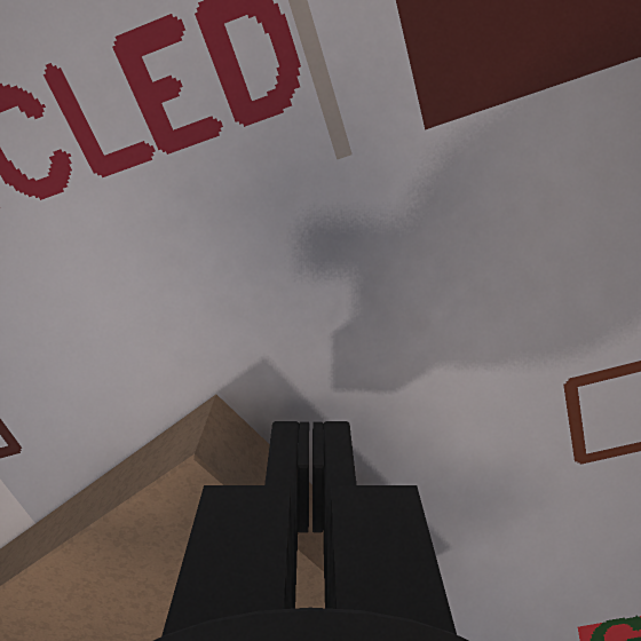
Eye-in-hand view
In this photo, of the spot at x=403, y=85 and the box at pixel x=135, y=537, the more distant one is the box at pixel x=135, y=537.
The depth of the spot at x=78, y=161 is 4.8 inches.
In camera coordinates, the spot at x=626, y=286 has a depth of 5.3 inches.
